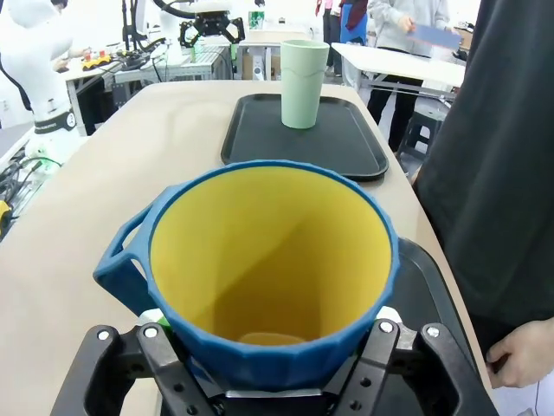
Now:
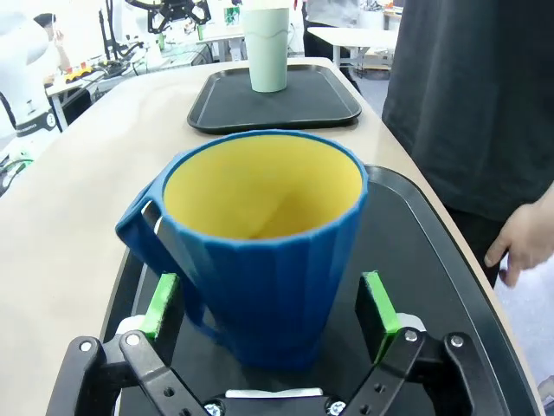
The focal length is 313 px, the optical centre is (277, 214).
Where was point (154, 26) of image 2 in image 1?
[186, 39]
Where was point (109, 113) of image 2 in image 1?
[135, 128]
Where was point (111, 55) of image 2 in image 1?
[130, 43]
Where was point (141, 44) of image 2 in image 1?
[163, 40]
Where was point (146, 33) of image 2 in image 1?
[169, 29]
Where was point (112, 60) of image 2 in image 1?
[130, 50]
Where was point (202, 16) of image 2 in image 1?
[236, 35]
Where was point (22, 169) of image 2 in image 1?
[39, 167]
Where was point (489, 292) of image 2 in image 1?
[480, 368]
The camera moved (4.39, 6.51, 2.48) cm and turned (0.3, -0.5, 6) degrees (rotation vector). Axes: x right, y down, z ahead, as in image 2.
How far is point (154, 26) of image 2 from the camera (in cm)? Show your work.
Same point in image 1: (186, 39)
Lens distortion: too large to triangulate
Depth by eye ≈ 59.3 cm
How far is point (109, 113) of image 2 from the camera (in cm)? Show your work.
Same point in image 1: (135, 128)
Lens distortion: too large to triangulate
Depth by eye ≈ 55.9 cm
